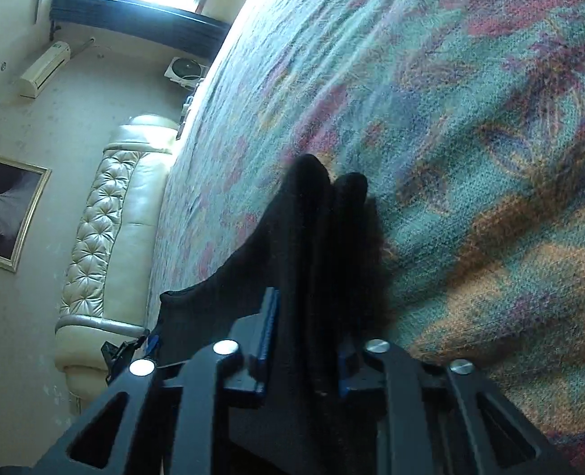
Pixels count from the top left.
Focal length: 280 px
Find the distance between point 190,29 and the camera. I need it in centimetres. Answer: 231.6 cm from the camera.
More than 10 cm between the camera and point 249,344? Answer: no
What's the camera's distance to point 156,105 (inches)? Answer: I'd say 93.9 in.
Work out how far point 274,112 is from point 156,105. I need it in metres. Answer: I'd say 2.832 m.
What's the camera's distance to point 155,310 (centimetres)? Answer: Roughly 105.7 cm.
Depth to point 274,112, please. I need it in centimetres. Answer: Approximately 26.3 cm.
